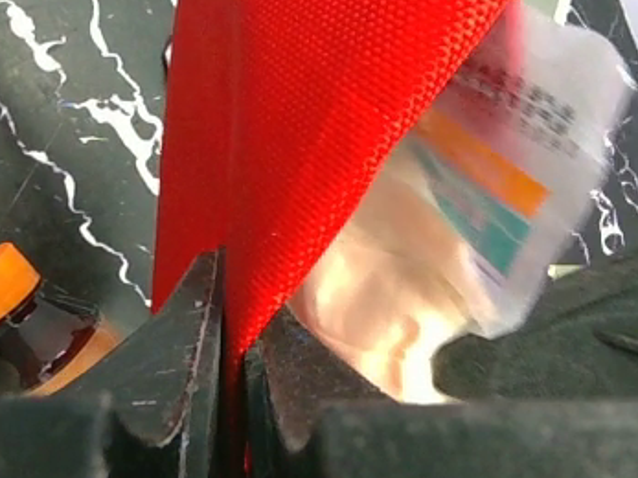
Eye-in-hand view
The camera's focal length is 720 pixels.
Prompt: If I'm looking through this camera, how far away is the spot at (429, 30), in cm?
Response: Approx. 8.7 cm.

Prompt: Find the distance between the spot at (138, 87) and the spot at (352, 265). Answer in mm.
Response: Approx. 168 mm.

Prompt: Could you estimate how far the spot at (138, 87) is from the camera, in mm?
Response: Approx. 294 mm.

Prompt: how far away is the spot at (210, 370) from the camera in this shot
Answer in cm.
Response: Approx. 9.0 cm.

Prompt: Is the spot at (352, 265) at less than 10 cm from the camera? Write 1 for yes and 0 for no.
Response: 0

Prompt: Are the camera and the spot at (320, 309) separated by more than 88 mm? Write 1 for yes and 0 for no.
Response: 1

